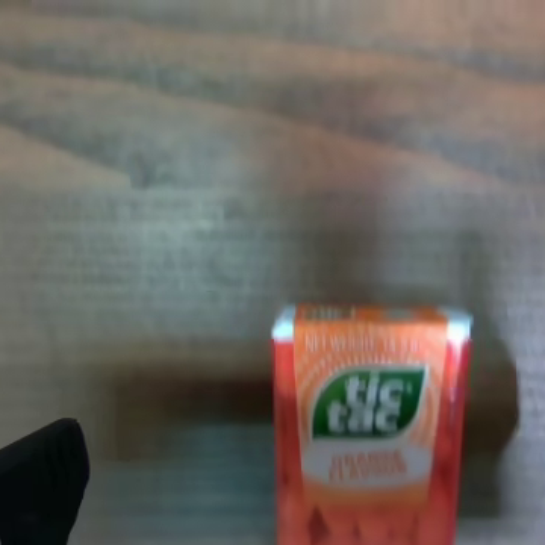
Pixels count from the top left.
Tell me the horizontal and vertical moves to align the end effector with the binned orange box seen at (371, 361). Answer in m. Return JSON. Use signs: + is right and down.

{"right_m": 0.010, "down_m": -0.020}

